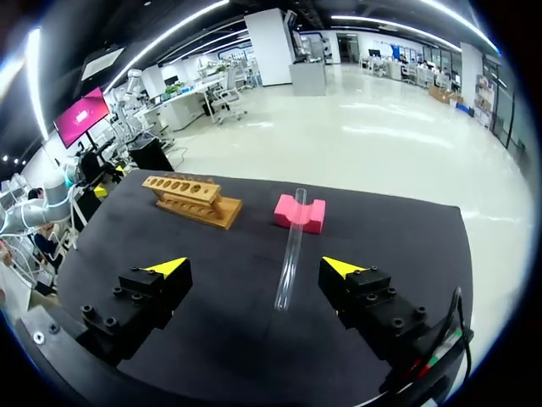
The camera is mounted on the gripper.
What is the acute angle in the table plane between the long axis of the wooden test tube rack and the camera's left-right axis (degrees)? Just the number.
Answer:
20
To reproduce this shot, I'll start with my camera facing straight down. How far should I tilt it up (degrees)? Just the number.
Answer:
44
